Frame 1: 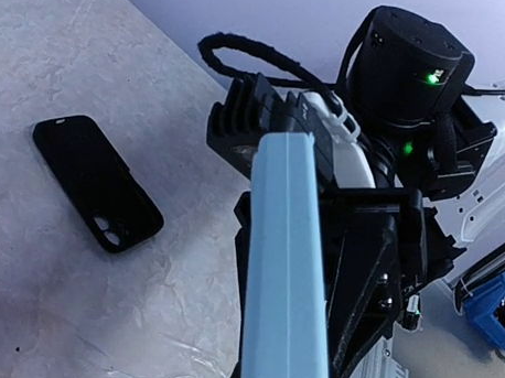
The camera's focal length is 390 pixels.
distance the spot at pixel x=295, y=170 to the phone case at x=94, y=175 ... 31 cm
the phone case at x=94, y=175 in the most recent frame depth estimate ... 35 cm
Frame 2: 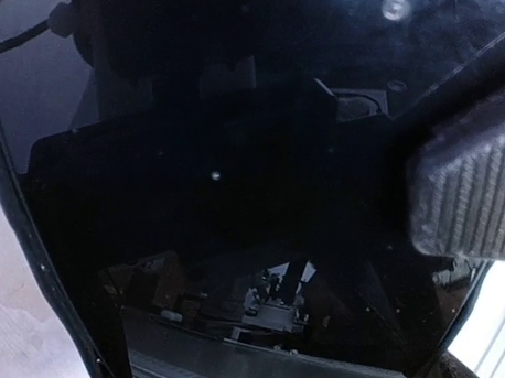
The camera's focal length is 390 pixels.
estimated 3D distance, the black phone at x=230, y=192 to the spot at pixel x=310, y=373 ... 5 cm
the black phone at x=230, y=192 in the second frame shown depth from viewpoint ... 6 cm
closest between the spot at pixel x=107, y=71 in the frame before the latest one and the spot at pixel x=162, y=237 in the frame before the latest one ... The spot at pixel x=162, y=237 in the frame before the latest one
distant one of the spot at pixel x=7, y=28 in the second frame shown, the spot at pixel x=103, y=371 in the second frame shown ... The spot at pixel x=103, y=371 in the second frame shown
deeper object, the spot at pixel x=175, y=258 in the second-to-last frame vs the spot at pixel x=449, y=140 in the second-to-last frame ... The spot at pixel x=175, y=258 in the second-to-last frame
